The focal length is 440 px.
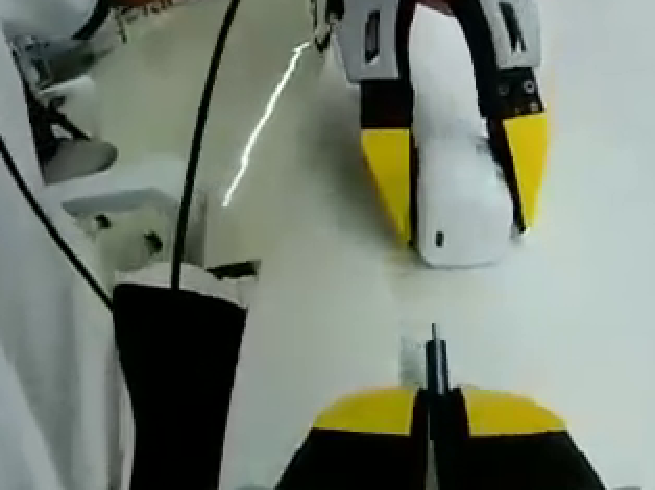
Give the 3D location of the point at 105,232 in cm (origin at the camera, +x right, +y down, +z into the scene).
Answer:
(-88.2, -2.5, 157.3)

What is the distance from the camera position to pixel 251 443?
13.9 centimetres

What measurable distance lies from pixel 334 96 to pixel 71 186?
0.36 m

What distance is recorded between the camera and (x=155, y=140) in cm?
205.3

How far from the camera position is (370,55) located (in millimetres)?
181

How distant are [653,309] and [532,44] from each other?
127 millimetres

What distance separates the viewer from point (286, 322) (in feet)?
0.57

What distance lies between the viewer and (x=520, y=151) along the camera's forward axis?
16.9cm

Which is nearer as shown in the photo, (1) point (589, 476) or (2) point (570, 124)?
(1) point (589, 476)

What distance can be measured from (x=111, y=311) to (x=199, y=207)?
0.15m

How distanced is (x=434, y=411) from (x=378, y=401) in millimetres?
27

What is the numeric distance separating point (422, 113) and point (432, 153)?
0.10 metres

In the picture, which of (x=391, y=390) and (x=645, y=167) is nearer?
(x=391, y=390)

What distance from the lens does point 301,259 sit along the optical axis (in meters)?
0.20

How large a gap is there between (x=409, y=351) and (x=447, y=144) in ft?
0.29

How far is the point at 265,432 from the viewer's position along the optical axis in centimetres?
14.1

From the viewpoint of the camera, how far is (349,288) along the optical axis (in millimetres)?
180

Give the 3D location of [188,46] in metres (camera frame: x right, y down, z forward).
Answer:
(-1.202, -1.529, 3.197)

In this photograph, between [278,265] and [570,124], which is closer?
[278,265]

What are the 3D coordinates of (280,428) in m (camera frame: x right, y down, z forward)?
(-0.019, 0.062, 0.141)

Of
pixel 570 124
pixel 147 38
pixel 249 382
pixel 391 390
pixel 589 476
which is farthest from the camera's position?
pixel 147 38

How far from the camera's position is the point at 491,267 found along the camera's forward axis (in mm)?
172

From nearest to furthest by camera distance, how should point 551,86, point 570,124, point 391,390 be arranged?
point 391,390, point 570,124, point 551,86
